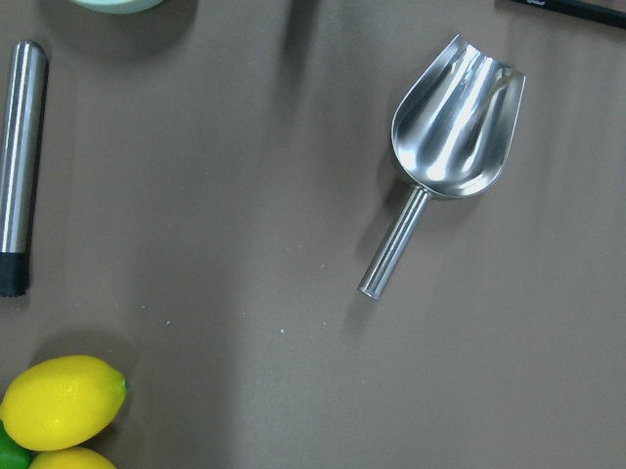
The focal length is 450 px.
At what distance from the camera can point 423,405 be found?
0.403m

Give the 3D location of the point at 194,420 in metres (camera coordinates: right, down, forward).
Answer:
(-0.104, 0.163, 0.391)

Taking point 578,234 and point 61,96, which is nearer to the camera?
point 61,96

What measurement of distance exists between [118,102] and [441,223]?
0.299 meters

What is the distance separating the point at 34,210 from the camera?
1.254 feet

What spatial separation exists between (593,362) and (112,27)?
20.43 inches

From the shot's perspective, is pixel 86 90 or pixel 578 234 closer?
pixel 86 90

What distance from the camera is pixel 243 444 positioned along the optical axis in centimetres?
39.4

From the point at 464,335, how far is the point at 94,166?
35.5cm

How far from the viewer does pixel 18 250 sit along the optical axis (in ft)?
1.194

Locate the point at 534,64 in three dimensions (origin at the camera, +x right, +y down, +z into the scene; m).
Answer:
(0.199, -0.152, 0.407)

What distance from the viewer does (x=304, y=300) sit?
1.299 feet

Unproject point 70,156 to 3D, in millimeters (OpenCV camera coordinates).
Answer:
(-207, -65, 384)

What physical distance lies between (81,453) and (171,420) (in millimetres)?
71

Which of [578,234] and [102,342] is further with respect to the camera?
[578,234]

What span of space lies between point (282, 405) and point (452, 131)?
0.913 ft

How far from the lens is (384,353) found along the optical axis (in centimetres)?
40.1

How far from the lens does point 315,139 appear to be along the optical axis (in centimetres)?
39.6

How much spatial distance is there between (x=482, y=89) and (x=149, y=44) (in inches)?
11.38

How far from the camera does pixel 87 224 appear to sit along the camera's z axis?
1.262ft

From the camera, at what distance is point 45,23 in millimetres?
382
